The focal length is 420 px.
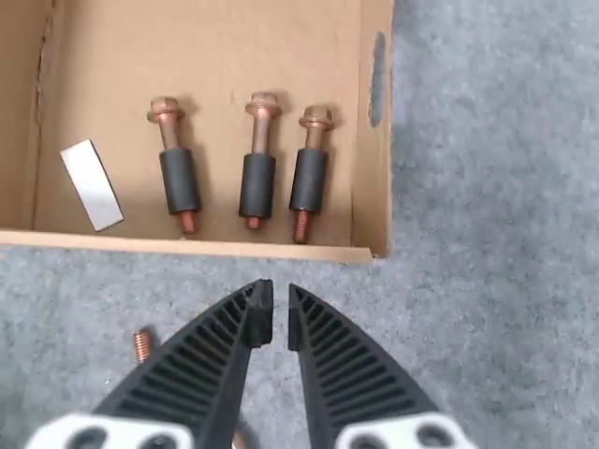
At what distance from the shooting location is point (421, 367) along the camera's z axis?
0.784 ft

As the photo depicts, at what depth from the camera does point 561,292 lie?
0.805 ft

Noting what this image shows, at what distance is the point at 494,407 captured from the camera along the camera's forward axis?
23.8cm

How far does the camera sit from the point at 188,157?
0.755ft

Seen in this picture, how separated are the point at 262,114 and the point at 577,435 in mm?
254

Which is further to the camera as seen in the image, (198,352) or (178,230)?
(178,230)

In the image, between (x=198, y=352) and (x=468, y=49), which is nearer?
(x=198, y=352)

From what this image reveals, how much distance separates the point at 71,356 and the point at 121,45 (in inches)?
7.11

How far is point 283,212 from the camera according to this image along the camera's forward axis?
243mm

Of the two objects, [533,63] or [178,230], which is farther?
[533,63]

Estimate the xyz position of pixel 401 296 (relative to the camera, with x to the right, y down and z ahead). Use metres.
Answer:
(0.053, 0.041, 0.243)

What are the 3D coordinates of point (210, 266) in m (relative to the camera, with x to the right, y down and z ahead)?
(-0.056, 0.024, 0.241)

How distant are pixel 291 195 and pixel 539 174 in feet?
0.49

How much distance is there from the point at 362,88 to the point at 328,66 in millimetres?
26

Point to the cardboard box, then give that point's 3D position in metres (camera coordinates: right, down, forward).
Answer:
(374, 140), at (0.033, -0.042, 0.210)

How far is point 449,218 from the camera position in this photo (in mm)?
248

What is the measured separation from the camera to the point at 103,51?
249mm

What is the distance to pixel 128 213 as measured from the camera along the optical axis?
24.0 cm
